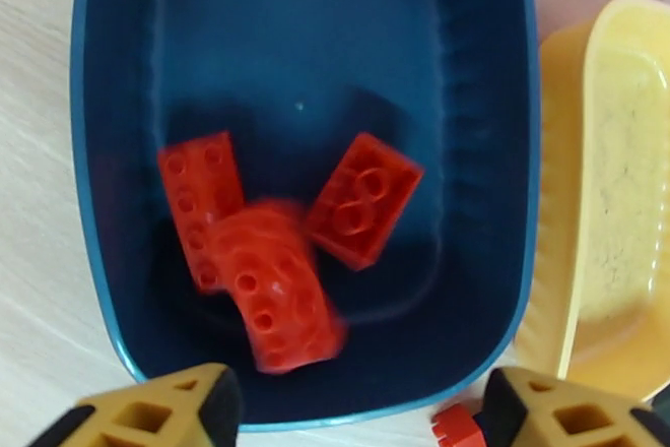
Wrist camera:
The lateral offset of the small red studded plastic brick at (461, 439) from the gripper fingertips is 0.059 m right.
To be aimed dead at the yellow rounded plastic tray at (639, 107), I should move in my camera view up.
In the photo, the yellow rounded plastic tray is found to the right of the gripper.
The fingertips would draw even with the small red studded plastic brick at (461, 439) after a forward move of 0.059 m.
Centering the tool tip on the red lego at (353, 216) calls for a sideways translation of 0.004 m left.
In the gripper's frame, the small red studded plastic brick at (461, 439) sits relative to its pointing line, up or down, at 0.148 m down.
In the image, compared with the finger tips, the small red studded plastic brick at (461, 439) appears lower.
